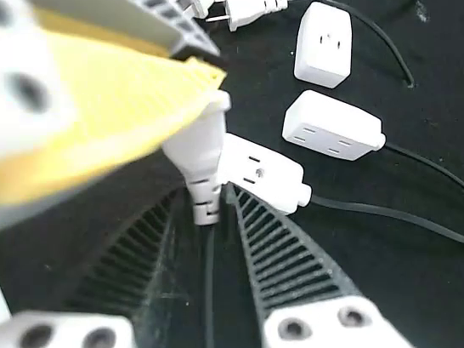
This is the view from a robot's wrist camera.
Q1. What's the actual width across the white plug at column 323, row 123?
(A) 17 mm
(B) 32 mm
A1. (B)

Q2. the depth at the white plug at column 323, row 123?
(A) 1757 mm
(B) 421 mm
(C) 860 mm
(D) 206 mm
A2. (D)

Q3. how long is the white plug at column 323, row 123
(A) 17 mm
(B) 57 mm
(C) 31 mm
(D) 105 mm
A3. (B)

